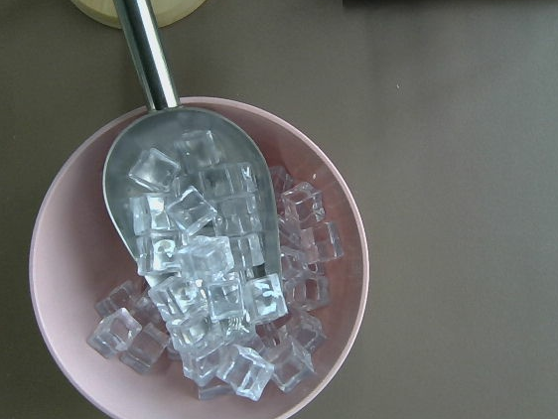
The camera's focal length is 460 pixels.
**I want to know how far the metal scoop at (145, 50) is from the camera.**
24cm.

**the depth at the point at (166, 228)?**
27cm.

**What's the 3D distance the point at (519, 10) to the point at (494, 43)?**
3cm.

